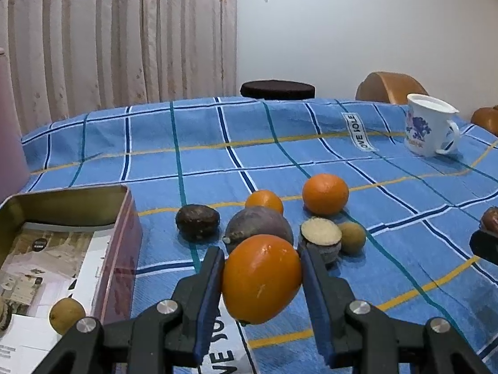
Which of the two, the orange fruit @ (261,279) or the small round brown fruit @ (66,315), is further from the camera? The small round brown fruit.
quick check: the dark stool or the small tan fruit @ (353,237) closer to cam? The small tan fruit.
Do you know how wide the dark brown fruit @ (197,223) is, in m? Approximately 0.038 metres.
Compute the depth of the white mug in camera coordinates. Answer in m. Approximately 0.409 metres.
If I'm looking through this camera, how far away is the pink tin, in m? Approximately 0.203 metres.
